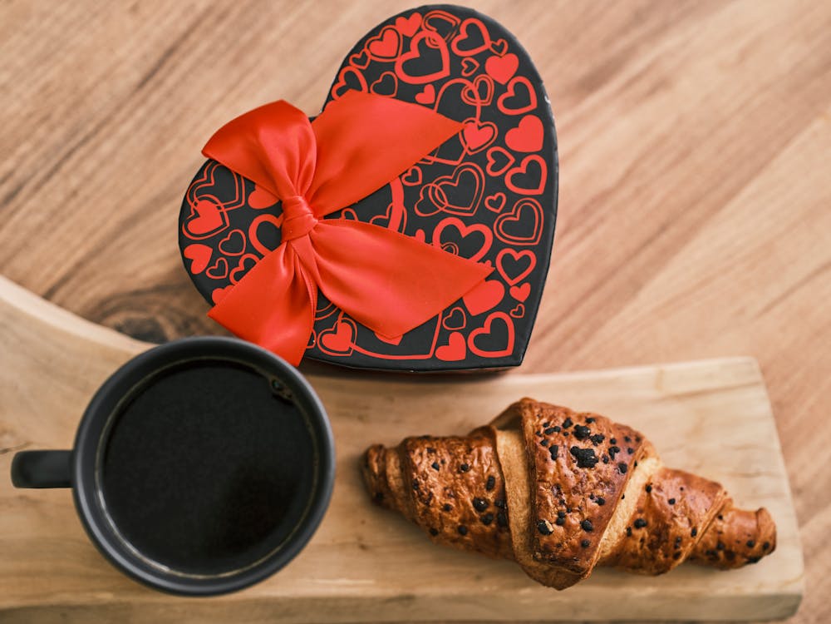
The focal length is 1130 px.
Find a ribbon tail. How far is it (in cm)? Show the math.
Location: (388, 275)
Opposite edges: (317, 257), (464, 294)
Apparent size = sqrt((464 - 317)^2 + (294 - 257)^2) = 152 px
Actual size ≈ 6.2 cm
Distance from the camera = focal length * actual size / apparent size = 1130 * 6.2 / 152 = 46.1 cm
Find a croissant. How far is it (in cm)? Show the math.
Location: (565, 498)
Opposite edges: (362, 465), (774, 532)
Apparent size = sqrt((774 - 362)^2 + (532 - 465)^2) = 417 px
Actual size ≈ 16.9 cm
Distance from the camera = focal length * actual size / apparent size = 1130 * 16.9 / 417 = 45.8 cm
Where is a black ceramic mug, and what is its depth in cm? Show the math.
Location: (196, 465)
Opposite edges: (17, 485), (333, 445)
Apparent size = sqrt((333 - 17)^2 + (485 - 445)^2) = 319 px
Actual size ≈ 11.8 cm
Distance from the camera = focal length * actual size / apparent size = 1130 * 11.8 / 319 = 41.8 cm
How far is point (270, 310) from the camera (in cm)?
45.8
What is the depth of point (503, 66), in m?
0.473
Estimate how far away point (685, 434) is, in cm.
49.6
